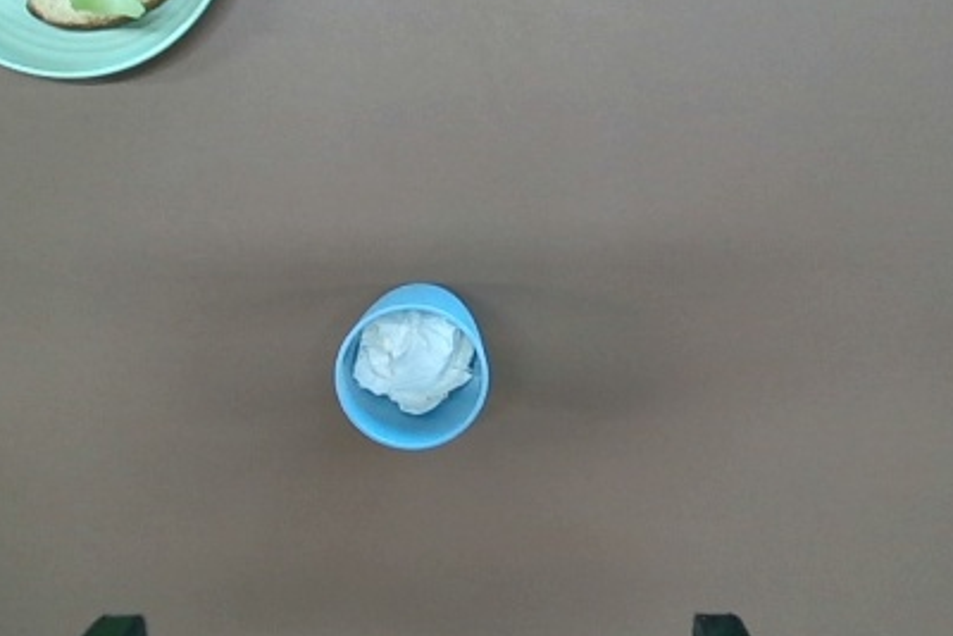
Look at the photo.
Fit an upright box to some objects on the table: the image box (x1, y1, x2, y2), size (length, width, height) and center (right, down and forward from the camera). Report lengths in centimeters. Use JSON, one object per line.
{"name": "blue cup", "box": [336, 283, 488, 450], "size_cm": [7.7, 7.7, 9.5], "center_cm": [-3.5, 2.1, 53.1]}

